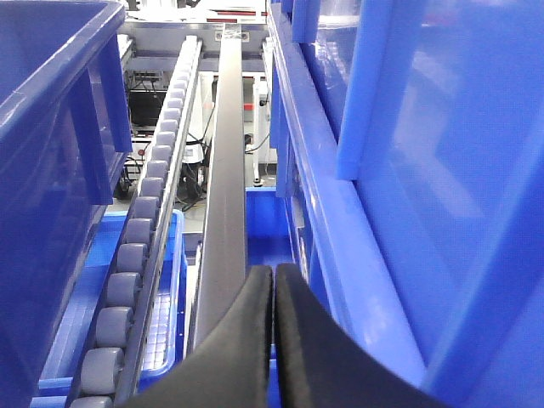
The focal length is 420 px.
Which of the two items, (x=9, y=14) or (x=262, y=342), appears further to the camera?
(x=9, y=14)

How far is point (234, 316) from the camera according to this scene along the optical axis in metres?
0.09

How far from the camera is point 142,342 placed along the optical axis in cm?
33.8

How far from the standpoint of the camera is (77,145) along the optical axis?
35.3 cm

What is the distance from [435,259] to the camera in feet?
0.47

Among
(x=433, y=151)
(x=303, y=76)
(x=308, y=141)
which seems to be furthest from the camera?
(x=303, y=76)

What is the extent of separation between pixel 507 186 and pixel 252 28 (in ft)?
2.82

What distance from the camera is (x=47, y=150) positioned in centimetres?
29.0

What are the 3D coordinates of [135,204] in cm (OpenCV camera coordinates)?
(-13.9, 1.4, 43.2)

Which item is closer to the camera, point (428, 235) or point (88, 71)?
point (428, 235)

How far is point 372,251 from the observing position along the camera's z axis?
5.91 inches

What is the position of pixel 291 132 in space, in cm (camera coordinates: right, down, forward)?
(1.2, -3.6, 26.1)

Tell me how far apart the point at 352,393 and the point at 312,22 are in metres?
0.30

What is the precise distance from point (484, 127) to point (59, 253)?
30.2 cm

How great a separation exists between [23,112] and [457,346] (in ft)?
0.75

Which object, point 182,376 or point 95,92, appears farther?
point 95,92

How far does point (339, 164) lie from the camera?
185 mm

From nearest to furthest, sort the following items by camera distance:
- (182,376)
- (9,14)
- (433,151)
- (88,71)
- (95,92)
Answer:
(182,376) → (433,151) → (88,71) → (95,92) → (9,14)

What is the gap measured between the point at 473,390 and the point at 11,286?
24.2 cm

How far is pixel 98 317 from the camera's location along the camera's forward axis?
328mm

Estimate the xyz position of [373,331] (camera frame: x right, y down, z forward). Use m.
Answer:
(0.030, 0.041, 0.123)

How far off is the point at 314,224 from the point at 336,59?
0.11m

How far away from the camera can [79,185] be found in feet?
1.20
